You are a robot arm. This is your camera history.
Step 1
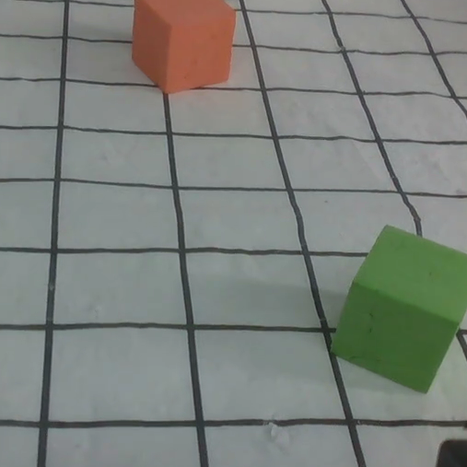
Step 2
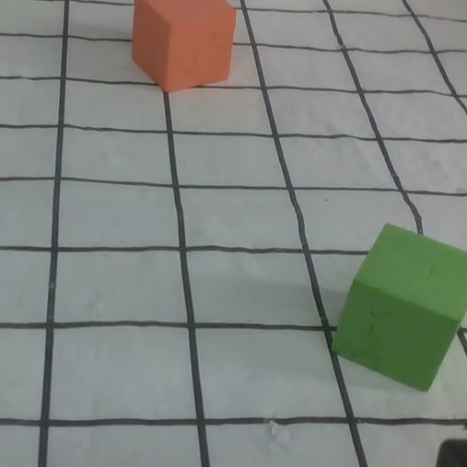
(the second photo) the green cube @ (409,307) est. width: 3.7 centimetres
